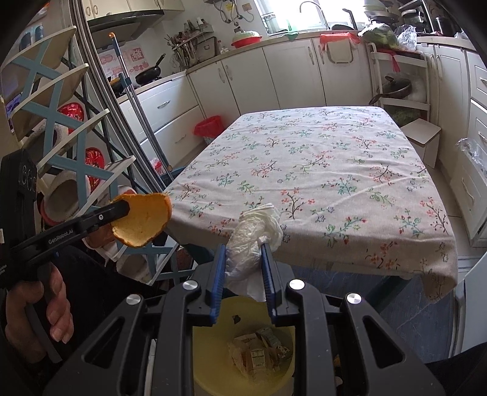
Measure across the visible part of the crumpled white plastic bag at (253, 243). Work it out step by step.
Real size ≈ 6.6 cm
Opposite edges: (239, 295), (264, 204)
Apparent size = √((264 - 239)² + (295 - 204)²) = 94 px
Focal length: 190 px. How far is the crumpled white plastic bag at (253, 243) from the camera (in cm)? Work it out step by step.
Distance from the camera = focal length × real size / apparent size = 190 × 6.6 / 94 = 13.3 cm
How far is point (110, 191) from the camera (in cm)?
39.5
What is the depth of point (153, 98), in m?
1.134
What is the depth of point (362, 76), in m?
0.845
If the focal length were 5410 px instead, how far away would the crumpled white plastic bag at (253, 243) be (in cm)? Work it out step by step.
Distance from the camera = focal length × real size / apparent size = 5410 × 6.6 / 94 = 379.9 cm
